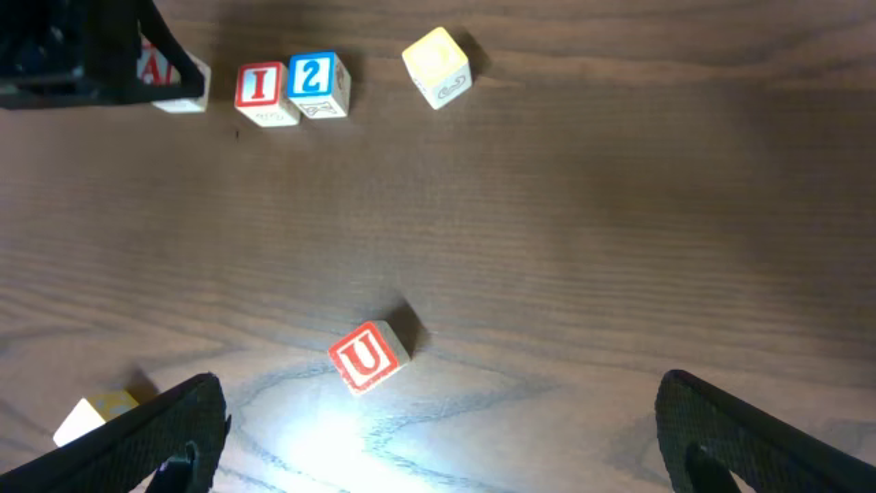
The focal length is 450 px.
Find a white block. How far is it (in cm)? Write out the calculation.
Position in the image: (263, 103)
Opposite edges: (264, 63), (268, 126)
Span in the image = sqrt((268 - 264)**2 + (126 - 63)**2) = 63 px
Real span ~ 4.0 cm
Distance = focal length * real span / span in the image = 450 * 4.0 / 63 = 28.6 cm
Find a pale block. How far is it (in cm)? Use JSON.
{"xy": [99, 408], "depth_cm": 26.8}
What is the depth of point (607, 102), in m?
0.27
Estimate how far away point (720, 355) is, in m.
0.24
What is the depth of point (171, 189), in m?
0.31
